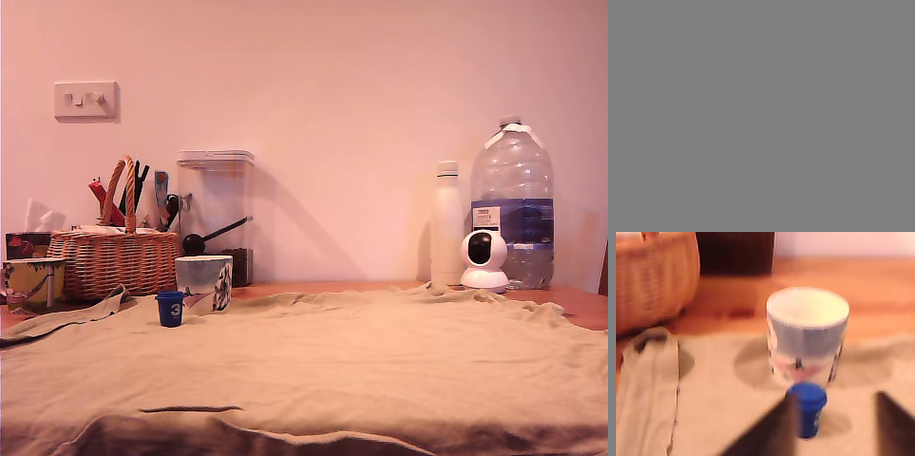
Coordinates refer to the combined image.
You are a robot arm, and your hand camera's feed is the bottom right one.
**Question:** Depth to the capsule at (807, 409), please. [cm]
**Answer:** 43.1 cm, roughly.

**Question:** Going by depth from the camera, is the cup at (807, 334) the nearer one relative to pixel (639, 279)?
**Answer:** yes

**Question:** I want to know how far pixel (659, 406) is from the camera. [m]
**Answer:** I'd estimate 0.482 m.

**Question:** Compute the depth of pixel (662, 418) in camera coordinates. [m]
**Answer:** It's about 0.468 m away.

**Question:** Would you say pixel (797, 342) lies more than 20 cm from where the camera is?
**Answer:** yes

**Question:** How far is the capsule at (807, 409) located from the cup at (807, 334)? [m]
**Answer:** Roughly 0.077 m.

